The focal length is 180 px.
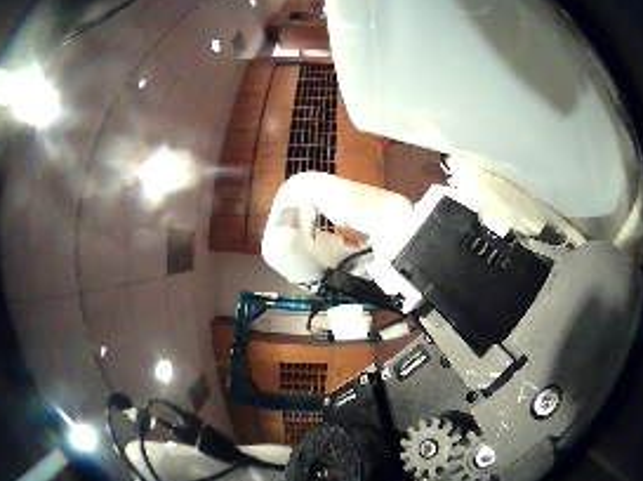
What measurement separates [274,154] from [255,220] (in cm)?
120.5

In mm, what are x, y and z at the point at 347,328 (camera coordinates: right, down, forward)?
(25, 87, 165)

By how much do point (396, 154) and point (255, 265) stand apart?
2.95 meters

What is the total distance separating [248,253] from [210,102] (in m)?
2.63

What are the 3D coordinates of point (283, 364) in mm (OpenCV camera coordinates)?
(-670, 2205, 2783)

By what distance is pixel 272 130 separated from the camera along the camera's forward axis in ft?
9.37

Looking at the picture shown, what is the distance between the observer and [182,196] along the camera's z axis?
2.04 m

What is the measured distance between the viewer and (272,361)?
2.70 metres

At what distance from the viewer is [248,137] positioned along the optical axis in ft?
9.24

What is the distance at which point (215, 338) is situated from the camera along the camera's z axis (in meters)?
2.74

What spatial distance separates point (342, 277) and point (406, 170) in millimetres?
2420

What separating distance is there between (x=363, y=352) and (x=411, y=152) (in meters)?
3.27

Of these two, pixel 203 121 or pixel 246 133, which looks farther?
pixel 246 133

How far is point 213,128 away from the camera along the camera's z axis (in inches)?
93.76

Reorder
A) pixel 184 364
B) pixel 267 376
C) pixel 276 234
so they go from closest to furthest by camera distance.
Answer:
pixel 276 234
pixel 184 364
pixel 267 376

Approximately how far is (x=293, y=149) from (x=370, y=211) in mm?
3144

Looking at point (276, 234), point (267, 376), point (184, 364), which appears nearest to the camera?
point (276, 234)

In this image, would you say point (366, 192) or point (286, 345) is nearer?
point (366, 192)

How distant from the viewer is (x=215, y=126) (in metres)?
2.43

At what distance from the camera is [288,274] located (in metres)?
0.29

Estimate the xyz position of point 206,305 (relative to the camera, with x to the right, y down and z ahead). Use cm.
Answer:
(-205.8, 117.8, 277.3)

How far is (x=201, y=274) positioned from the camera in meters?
2.66

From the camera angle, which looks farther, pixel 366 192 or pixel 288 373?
pixel 288 373
